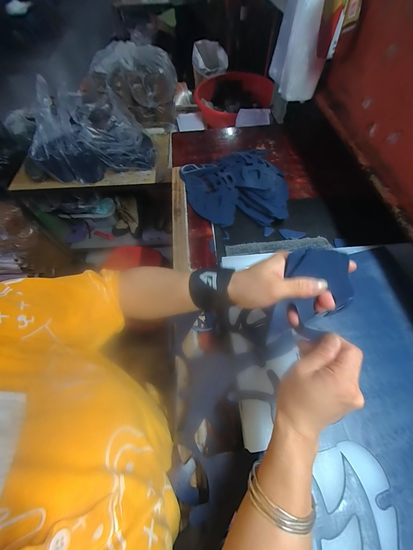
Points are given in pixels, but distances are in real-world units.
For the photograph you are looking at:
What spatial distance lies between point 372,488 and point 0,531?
1.244 ft

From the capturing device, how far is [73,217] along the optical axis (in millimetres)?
1230

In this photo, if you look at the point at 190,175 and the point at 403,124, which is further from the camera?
the point at 190,175

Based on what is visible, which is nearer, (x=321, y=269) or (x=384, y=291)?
(x=321, y=269)

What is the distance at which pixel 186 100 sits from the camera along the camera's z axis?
5.788ft

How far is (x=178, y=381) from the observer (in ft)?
1.095

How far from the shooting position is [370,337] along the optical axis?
344 mm

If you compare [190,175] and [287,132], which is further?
[287,132]

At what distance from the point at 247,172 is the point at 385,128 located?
0.943 ft

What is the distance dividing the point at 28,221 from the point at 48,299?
1.175m

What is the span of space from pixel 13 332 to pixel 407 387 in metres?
0.506

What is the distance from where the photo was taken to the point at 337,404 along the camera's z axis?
0.632 ft

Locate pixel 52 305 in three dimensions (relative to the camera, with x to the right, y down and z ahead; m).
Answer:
(-0.165, 0.033, 0.221)

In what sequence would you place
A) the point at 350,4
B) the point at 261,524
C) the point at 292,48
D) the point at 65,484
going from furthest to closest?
the point at 292,48 → the point at 350,4 → the point at 261,524 → the point at 65,484

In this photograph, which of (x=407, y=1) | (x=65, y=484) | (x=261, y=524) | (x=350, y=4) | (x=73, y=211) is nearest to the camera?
(x=65, y=484)

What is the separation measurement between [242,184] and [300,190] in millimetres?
178

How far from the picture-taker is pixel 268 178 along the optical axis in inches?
21.33

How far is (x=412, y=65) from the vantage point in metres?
0.359

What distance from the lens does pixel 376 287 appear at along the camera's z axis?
0.386m

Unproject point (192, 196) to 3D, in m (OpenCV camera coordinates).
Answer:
(-0.039, -0.219, 0.576)

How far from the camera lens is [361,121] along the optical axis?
45.8 cm

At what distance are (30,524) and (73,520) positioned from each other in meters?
0.028

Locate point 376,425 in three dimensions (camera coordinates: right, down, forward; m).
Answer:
(0.240, 0.211, 0.291)
